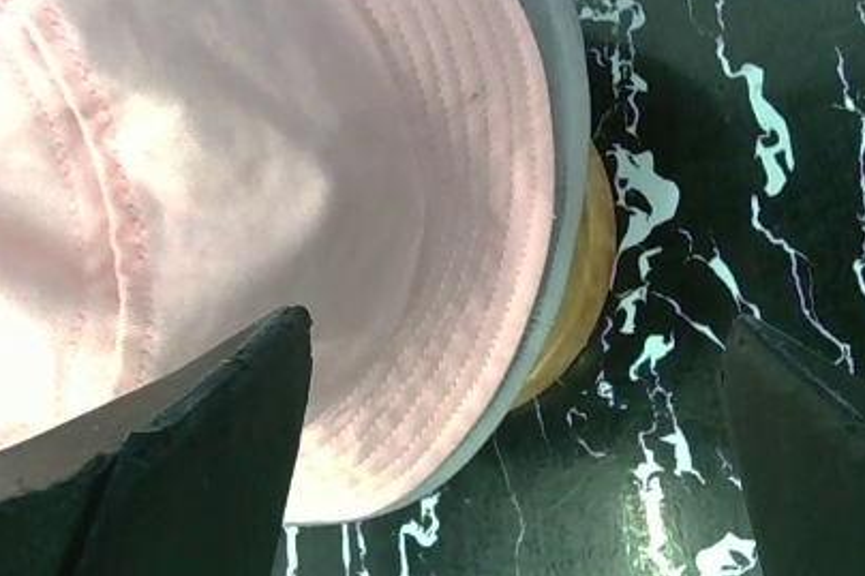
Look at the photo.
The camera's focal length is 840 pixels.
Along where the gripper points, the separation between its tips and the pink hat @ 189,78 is 2.0 inches.
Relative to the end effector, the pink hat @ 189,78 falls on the left.
